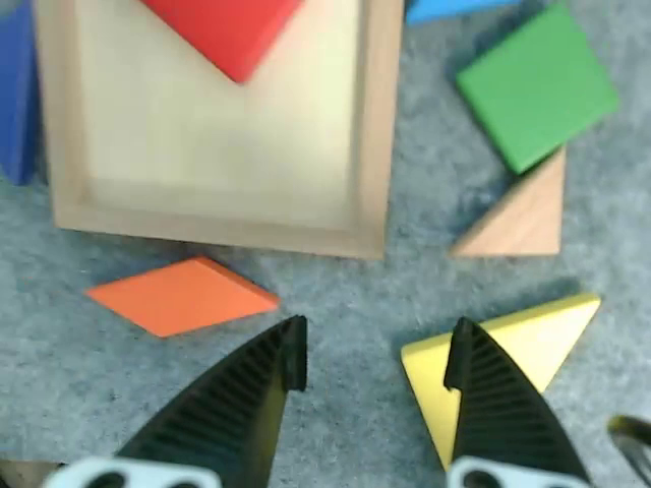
the point at (529, 148) distance to camera: 14.1 cm
foreground pick, the point at (276, 466) vs the yellow triangle at (539, 341): The yellow triangle at (539, 341)
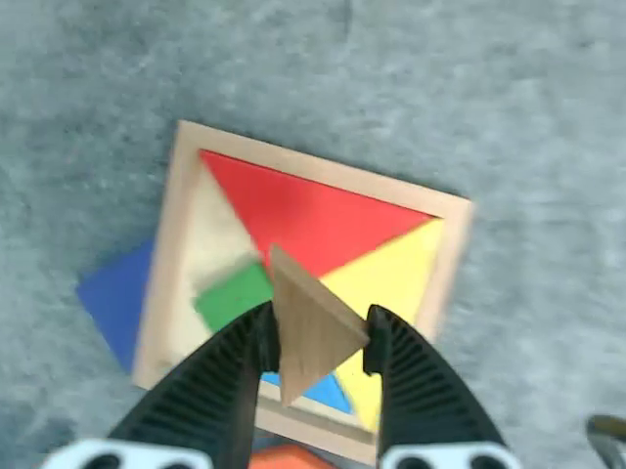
the plain tan wooden triangle at (308, 337) distance to camera: 11.5 cm
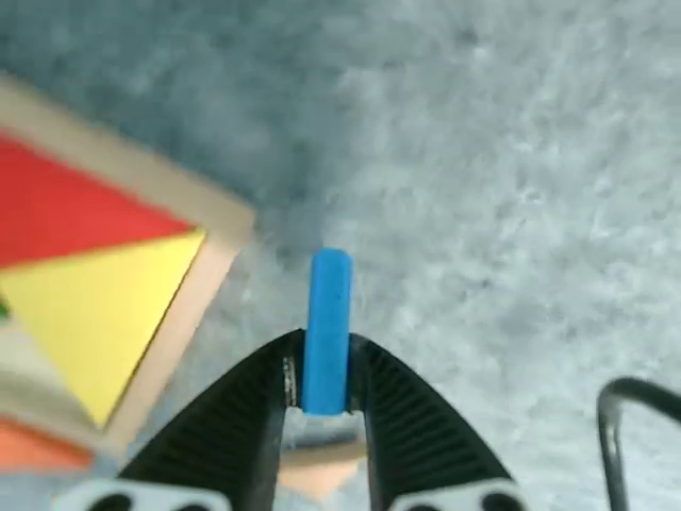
the wooden tray at (197, 293) distance to camera: 14.3 cm
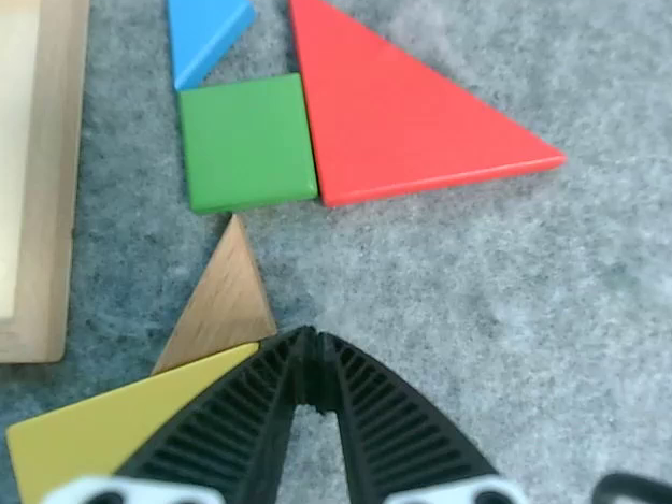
the tan triangle at (219, 302) distance to camera: 13.0 cm
